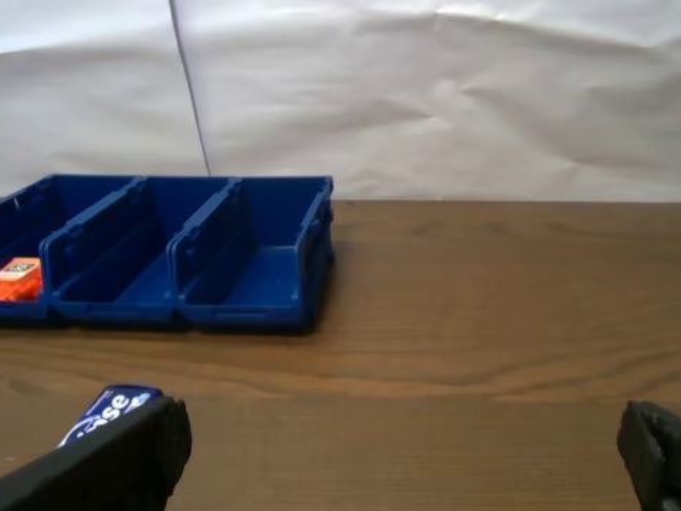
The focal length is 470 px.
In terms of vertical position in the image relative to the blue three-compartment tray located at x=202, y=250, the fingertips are further down.
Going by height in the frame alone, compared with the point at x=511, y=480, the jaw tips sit higher.
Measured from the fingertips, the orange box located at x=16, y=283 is 44 cm away.
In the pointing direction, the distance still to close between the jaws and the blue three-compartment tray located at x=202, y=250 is 26 cm.
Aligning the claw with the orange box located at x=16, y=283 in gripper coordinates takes 34 cm left and 13 cm down.
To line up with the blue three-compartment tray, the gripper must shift left.
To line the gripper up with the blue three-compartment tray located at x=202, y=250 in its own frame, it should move 17 cm left and 10 cm down.
